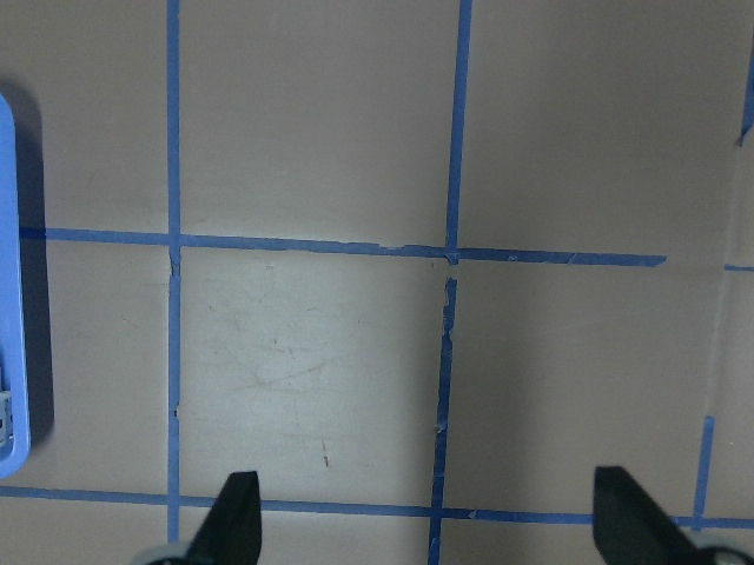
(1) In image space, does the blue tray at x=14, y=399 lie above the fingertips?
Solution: Yes
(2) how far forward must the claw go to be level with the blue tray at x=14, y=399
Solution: ~29.3 cm
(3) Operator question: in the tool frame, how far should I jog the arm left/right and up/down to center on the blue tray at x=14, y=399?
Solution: Left 32.5 cm and down 7.4 cm
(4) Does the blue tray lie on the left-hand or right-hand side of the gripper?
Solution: Left
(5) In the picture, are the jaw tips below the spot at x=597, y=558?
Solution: No
